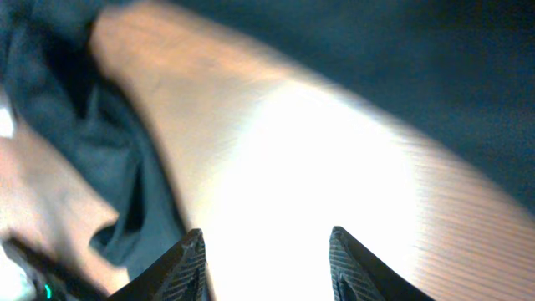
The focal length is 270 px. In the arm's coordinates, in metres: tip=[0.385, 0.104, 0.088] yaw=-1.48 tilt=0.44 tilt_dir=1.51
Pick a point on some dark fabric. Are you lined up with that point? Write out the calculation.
Dark fabric: at (71, 104)
Where the gripper would land: (330, 154)
Error right in the picture ≈ -0.260 m
Error up in the picture ≈ 0.011 m
Picture right, in the arm's axes = (cos(yaw), sin(yaw)) = (cos(-1.48), sin(-1.48)) = (0.091, -0.996)
Picture up, in the arm's axes = (-sin(yaw), cos(yaw)) = (0.996, 0.091)
Move = error right · picture right + error up · picture up = -0.260 · (0.091, -0.996) + 0.011 · (0.996, 0.091) = (-0.013, 0.260) m
New position = tip + move = (0.385, 0.104) + (-0.013, 0.260) = (0.372, 0.364) m
Length of the move = √((-0.013)² + 0.260²) = 0.260 m
Lined up (within 0.02 m)? 0.260 ≥ 0.02, so no
